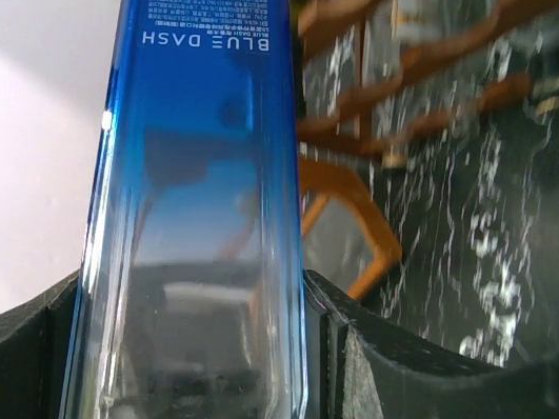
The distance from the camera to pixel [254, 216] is 12.7 cm.
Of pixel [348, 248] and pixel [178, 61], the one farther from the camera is pixel [348, 248].
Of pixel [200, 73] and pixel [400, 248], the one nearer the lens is pixel [200, 73].
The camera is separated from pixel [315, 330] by 11.4 cm.
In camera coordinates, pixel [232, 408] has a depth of 11.0 cm.
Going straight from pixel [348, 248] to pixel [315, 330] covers 59.5 cm.
